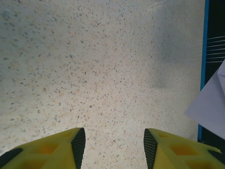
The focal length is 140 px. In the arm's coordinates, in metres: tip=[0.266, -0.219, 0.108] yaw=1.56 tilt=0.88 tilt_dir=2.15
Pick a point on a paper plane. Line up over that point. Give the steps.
Paper plane: pixel (211, 106)
Going straight down, the gripper lands at: (56, 111)
Offset right in the picture ≈ 0.184 m
Offset up in the picture ≈ -0.002 m
Picture right, in the arm's axes = (cos(yaw), sin(yaw)) = (cos(1.56), sin(1.56)) = (0.011, 1.000)
Picture up, in the arm's axes = (-sin(yaw), cos(yaw)) = (-1.000, 0.011)
Move = offset right × picture right + offset up × picture up = 0.184 × (0.011, 1.000) + (-0.002) × (-1.000, 0.011) = (0.004, 0.184) m
New position = tip + move = (0.266, -0.219) + (0.004, 0.184) = (0.270, -0.035) m
Length of the move = √(0.004² + 0.184²) = 0.184 m
Already lined up (within 0.02 m)? 0.184 ≥ 0.02, so no
